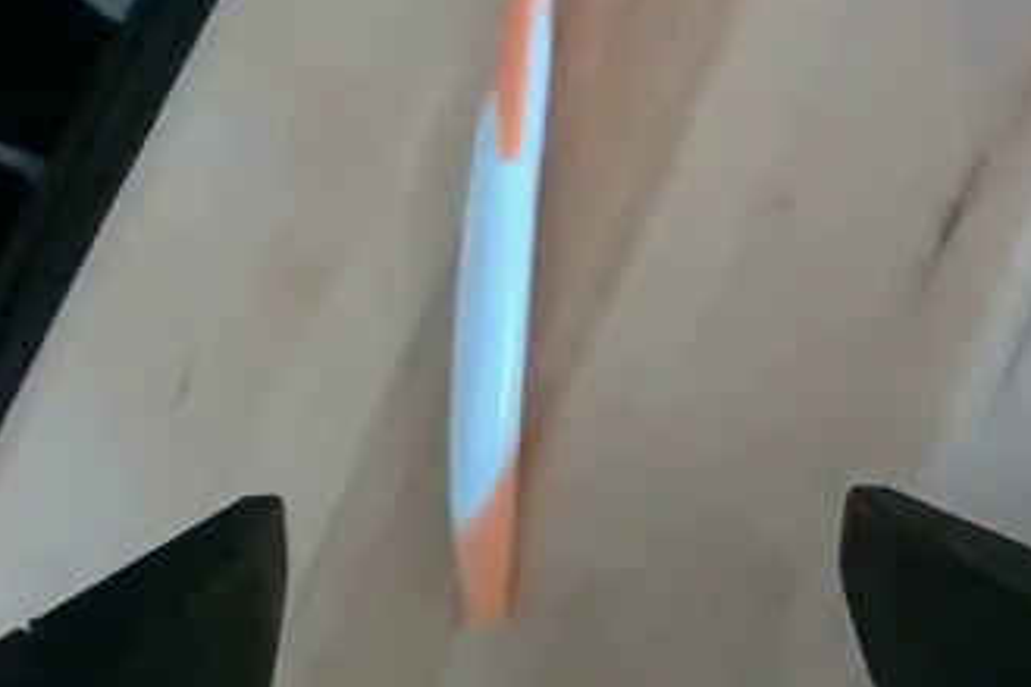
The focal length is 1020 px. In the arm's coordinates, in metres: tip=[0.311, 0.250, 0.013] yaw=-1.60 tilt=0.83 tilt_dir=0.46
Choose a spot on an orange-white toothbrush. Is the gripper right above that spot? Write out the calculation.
Orange-white toothbrush: pixel (502, 287)
Spot straight below the gripper: (640, 567)
Gap right in the picture ≈ -0.013 m
Gap up in the picture ≈ 0.036 m
Picture right, in the arm's axes = (cos(yaw), sin(yaw)) = (cos(-1.60), sin(-1.60)) = (-0.029, -1.000)
Picture up, in the arm's axes = (-sin(yaw), cos(yaw)) = (1.000, -0.029)
Move = gap right × picture right + gap up × picture up = -0.013 × (-0.029, -1.000) + 0.036 × (1.000, -0.029) = (0.036, 0.012) m
New position = tip + move = (0.311, 0.250) + (0.036, 0.012) = (0.347, 0.262) m
Length of the move = √(0.036² + 0.012²) = 0.038 m
Lined up (within 0.02 m)? 0.038 ≥ 0.02, so no
